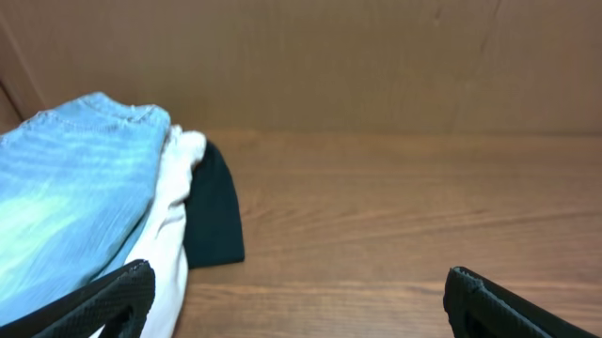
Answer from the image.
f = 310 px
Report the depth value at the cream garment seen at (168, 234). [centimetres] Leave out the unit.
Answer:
31.6
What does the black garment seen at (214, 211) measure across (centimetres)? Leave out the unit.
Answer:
6.9
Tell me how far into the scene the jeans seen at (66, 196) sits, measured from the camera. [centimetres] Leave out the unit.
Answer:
33.6
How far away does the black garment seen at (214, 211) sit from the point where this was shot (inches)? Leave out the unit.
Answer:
15.2
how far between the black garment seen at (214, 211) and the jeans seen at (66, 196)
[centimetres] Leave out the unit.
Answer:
16.2
